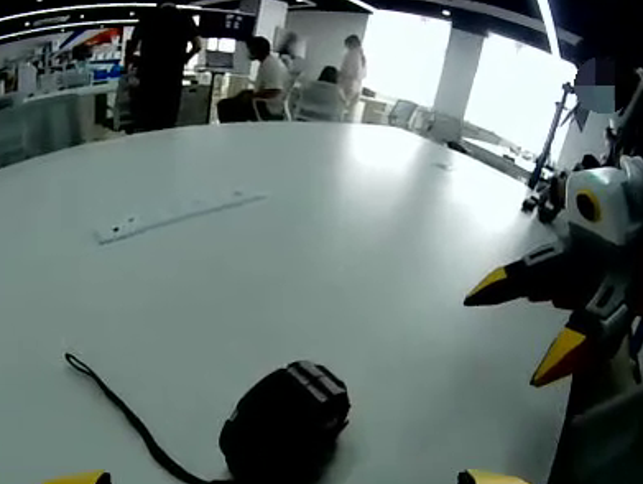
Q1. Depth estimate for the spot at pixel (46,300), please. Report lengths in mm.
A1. 303 millimetres

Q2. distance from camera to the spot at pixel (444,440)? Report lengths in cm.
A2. 25 centimetres

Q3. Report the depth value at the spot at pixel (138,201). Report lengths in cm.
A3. 53 centimetres

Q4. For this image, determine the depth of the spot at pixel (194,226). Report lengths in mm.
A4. 484 millimetres

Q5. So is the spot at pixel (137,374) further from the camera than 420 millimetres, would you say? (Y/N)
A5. N

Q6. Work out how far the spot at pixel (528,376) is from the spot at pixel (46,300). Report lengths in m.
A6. 0.57 metres

